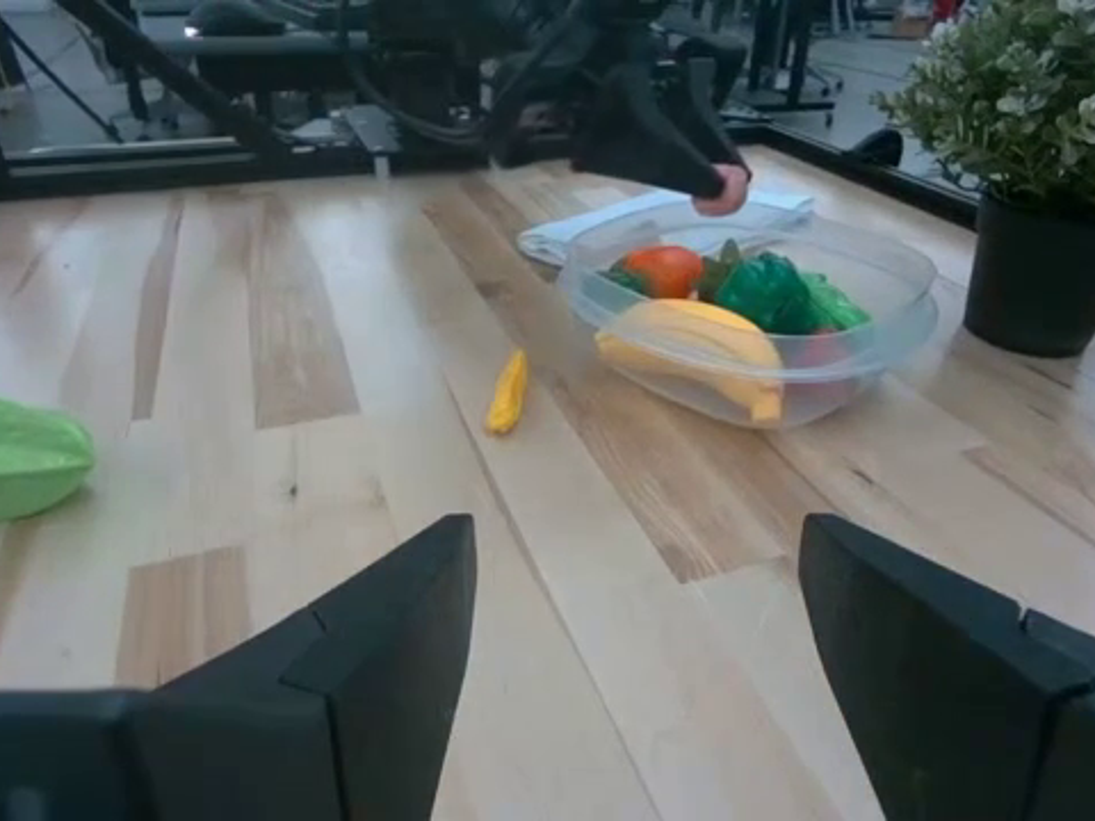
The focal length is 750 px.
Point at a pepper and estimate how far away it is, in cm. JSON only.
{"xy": [763, 293], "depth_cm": 35.9}
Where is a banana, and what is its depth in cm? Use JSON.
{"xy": [692, 322], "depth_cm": 31.1}
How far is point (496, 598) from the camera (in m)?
0.247
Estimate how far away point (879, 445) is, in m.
0.329
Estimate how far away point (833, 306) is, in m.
0.368
